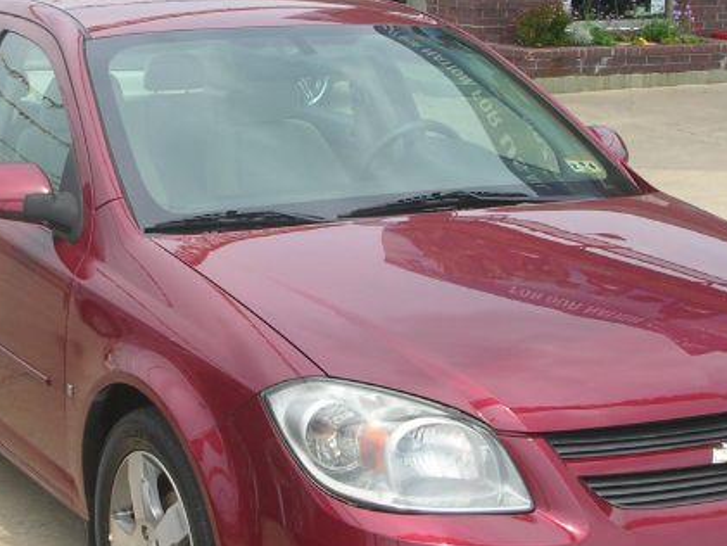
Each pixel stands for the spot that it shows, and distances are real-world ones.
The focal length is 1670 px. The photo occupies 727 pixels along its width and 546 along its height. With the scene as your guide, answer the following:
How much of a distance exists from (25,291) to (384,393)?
149cm

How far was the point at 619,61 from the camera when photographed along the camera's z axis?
15762 mm

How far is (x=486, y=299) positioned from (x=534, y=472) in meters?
0.58

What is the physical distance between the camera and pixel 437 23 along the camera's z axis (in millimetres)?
5554

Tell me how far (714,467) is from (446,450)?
562mm

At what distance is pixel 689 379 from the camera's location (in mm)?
3523

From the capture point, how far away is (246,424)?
354 centimetres

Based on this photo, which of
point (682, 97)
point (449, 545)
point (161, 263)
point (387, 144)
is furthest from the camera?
point (682, 97)

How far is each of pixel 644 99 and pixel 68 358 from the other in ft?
38.0

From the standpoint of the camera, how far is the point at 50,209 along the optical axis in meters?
4.37

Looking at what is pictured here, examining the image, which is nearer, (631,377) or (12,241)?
(631,377)

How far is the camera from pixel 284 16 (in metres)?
5.10

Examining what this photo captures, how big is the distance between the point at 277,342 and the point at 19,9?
2.10m

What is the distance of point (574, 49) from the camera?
611 inches

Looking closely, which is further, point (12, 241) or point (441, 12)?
point (441, 12)

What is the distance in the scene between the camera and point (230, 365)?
364 centimetres

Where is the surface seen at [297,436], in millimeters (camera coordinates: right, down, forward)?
(-136, 338, 3463)

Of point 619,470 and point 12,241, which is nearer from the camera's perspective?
point 619,470

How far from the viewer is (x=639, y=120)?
1407 centimetres

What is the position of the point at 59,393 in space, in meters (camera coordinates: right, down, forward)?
(-0.79, 0.31, 4.35)

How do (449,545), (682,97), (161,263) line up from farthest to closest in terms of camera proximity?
(682,97) → (161,263) → (449,545)

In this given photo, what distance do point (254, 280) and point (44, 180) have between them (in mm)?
831

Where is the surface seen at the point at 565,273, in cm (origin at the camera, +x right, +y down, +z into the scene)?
(49, 0, 405)
